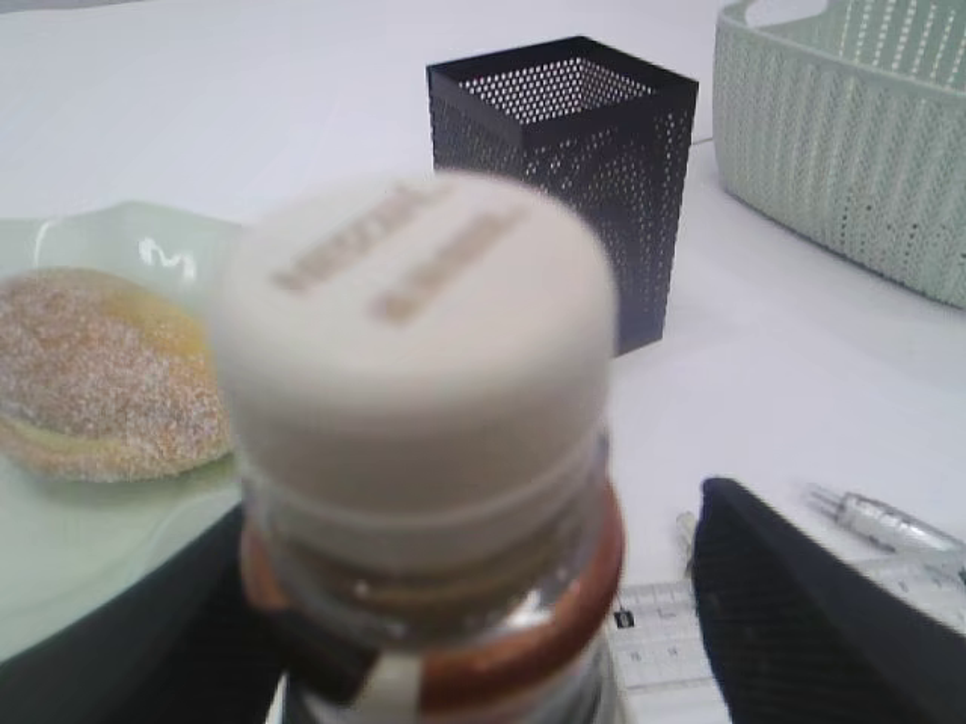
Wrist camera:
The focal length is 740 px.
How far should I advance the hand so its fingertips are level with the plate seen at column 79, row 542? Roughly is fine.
Depth-wise, along the approach, the plate seen at column 79, row 542 lies in front of the fingers by 10 cm.

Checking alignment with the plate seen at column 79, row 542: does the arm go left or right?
The side of the gripper that the plate seen at column 79, row 542 is on is the left.

